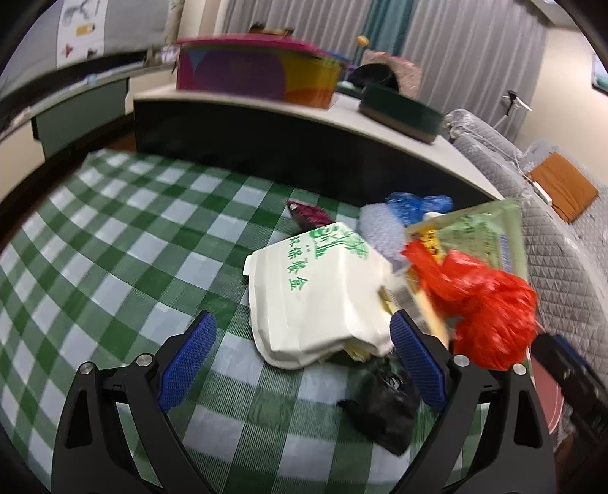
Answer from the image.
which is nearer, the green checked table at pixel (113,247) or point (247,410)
point (247,410)
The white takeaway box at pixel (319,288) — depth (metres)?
0.140
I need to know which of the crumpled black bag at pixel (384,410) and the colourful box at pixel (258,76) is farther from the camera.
colourful box
